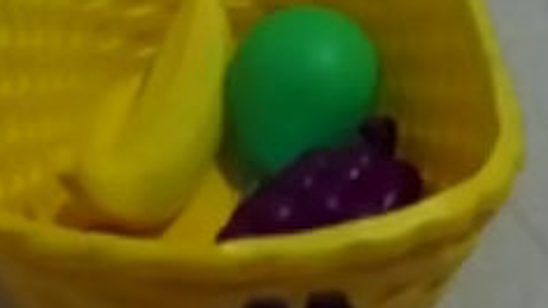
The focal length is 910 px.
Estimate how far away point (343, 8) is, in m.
0.424
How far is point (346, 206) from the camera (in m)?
0.307
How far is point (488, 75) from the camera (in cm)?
29.9
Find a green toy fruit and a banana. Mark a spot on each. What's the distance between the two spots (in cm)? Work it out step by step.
Green toy fruit: at (304, 59), depth ≈ 36.8 cm
Banana: at (148, 162), depth ≈ 37.5 cm
Offset in the image plane ≈ 7.7 cm
Depth offset = 37.5 − 36.8 = 0.7 cm
Straight-line distance = √(offset in the image plane² + depth offset²) = √(7.7² + 0.7²) = 7.7 cm
